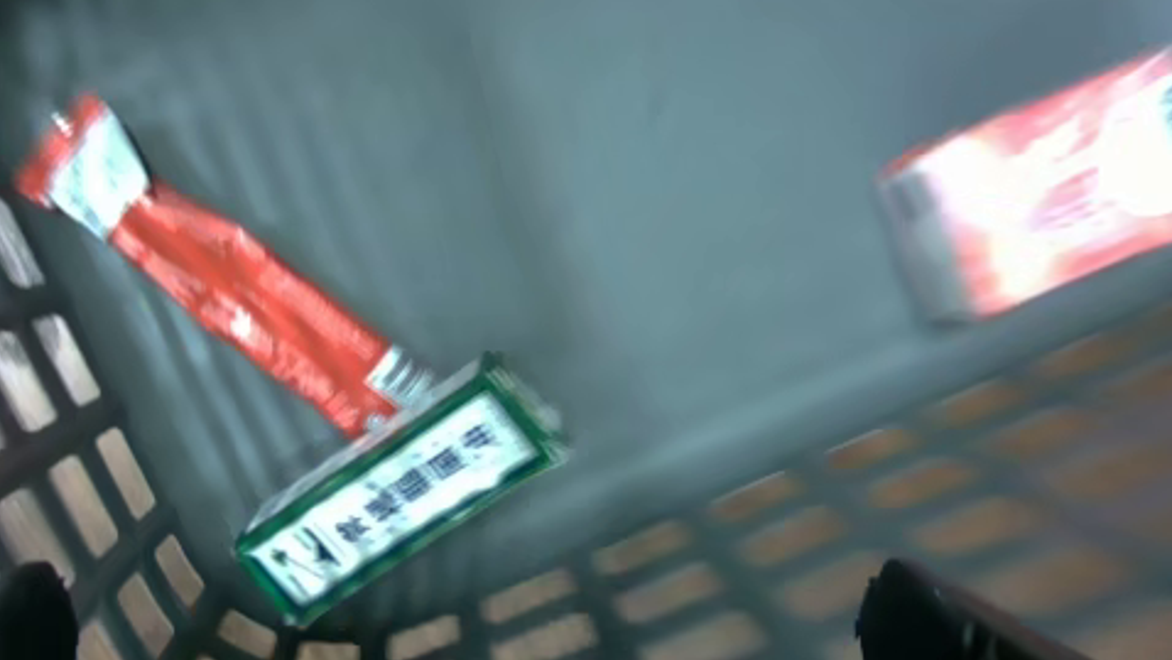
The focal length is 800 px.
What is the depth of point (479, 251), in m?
0.24
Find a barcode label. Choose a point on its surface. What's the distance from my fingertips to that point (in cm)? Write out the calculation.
Where the fingertips would meet: at (465, 605), depth ≈ 9.5 cm
Barcode label: at (474, 447), depth ≈ 21.8 cm
Forward = object depth − fingertip depth = 21.8 − 9.5 = 12.3 cm
Right of the fingertips ≈ 0.1 cm
Down from the fingertips ≈ 0.0 cm
Distance = √(forward² + right² + down²) = √(12.3² + 0.1² + 0.0²) = 12.3 cm
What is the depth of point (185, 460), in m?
0.24
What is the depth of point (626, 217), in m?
0.24
